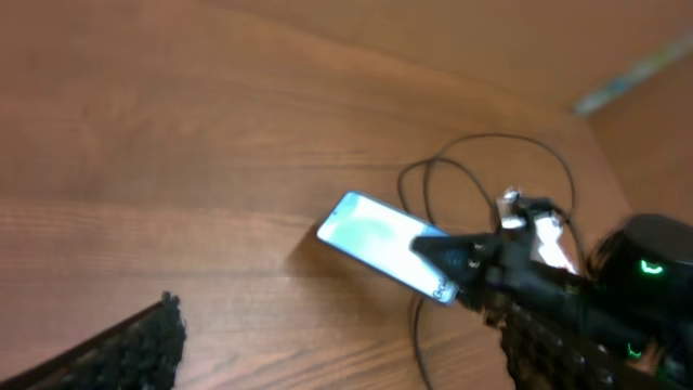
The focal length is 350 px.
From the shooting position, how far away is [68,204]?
13.84 inches

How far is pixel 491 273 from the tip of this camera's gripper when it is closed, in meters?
0.252

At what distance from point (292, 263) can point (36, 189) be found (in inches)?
10.68

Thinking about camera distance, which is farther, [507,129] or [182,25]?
[507,129]

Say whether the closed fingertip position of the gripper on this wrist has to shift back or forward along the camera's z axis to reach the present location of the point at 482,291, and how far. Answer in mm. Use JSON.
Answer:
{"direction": "forward", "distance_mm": 226}

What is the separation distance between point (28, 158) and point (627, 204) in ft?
3.842

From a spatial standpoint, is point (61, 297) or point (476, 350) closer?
point (61, 297)

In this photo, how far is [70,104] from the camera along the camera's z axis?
0.395 meters

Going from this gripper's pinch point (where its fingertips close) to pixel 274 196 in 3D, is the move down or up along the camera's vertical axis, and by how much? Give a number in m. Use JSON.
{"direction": "up", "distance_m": 0.032}

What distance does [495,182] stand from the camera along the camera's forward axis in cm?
68.1

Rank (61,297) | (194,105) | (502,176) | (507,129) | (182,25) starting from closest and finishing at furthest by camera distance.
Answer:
(61,297) → (194,105) → (182,25) → (502,176) → (507,129)

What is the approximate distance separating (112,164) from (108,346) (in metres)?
0.392

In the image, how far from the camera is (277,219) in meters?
0.446

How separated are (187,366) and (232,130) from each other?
287 millimetres

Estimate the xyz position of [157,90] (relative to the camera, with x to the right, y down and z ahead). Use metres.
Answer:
(-0.244, -0.135, 0.450)

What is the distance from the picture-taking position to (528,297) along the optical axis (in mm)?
304

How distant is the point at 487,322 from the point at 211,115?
418mm

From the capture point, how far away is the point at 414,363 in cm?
44.2

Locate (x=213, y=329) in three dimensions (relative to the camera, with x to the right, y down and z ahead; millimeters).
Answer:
(-137, 138, 360)

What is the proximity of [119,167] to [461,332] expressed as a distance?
48.3 centimetres

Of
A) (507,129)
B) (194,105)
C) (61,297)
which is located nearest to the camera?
(61,297)

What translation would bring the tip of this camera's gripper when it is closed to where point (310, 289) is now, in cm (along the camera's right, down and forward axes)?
(-4.4, 8.0, 32.9)

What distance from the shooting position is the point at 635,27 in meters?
0.748

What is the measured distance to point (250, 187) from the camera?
1.472 feet

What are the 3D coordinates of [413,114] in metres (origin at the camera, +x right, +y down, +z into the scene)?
(0.123, -0.152, 0.659)

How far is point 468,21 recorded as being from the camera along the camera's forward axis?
680 millimetres
